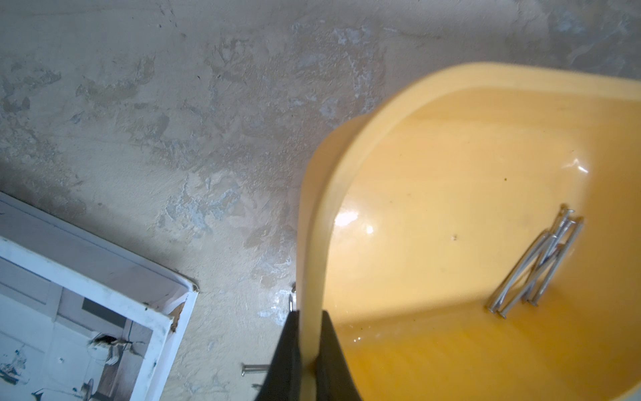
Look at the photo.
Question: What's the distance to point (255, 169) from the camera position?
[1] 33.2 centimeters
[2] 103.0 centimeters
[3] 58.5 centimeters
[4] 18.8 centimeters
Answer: [4]

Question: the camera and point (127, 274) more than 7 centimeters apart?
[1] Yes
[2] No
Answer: [1]

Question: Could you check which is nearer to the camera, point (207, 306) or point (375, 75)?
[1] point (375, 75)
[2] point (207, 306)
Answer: [1]

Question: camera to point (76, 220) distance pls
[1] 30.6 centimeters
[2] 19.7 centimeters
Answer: [2]

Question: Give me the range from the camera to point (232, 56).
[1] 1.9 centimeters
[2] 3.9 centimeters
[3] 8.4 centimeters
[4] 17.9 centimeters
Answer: [4]

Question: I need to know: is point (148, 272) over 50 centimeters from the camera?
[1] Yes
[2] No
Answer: [2]

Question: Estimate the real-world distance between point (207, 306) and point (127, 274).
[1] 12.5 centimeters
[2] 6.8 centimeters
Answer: [2]

